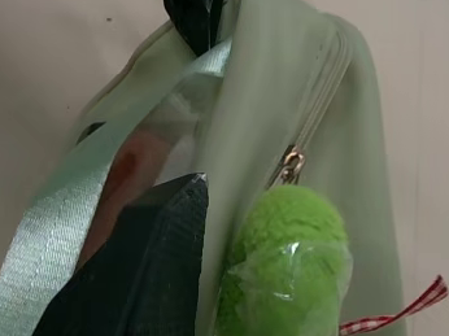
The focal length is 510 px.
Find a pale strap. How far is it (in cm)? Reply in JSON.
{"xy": [48, 213], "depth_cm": 11.8}
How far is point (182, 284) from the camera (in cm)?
8.1
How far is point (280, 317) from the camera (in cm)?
10.0
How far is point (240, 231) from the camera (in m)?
0.116
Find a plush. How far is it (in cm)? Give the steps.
Location: (280, 267)
Edge pixels: (217, 308), (338, 335)
Span in the image = sqrt((338 - 217)**2 + (335 - 308)**2) = 124 px
Physical span ~ 2.6 cm
Distance = focal length * physical span / span in the image = 510 * 2.6 / 124 = 10.7 cm
